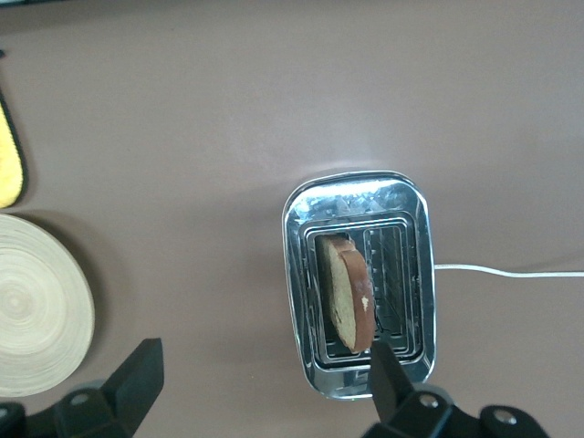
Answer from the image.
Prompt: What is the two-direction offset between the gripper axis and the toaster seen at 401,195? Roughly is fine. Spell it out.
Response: right five inches; up two inches

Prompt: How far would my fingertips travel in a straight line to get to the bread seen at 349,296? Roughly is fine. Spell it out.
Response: seven inches

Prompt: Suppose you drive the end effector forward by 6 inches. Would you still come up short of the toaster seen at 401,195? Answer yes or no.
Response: yes

